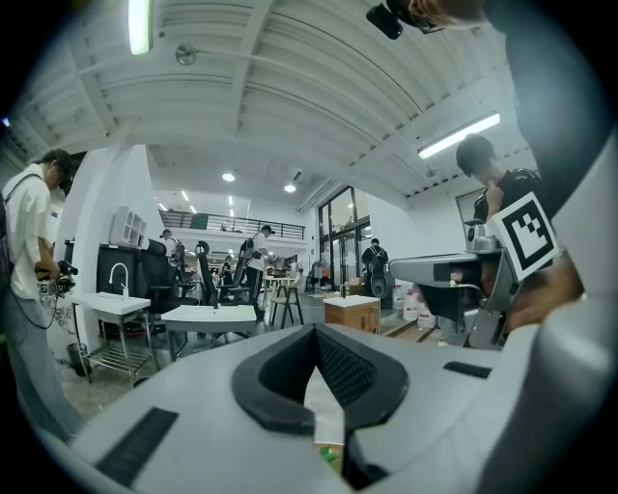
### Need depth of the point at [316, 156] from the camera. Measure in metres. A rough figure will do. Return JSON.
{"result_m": 1.9}

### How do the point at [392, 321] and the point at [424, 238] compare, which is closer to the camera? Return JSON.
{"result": "point at [392, 321]"}

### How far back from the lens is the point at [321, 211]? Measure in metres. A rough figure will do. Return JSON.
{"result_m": 7.3}

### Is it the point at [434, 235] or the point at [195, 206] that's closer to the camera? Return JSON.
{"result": "point at [434, 235]"}

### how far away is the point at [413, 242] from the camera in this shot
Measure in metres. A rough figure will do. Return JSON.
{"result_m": 2.9}

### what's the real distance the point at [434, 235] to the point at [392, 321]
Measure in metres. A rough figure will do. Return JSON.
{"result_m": 2.0}

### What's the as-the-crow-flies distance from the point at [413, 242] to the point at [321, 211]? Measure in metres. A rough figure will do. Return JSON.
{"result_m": 5.0}

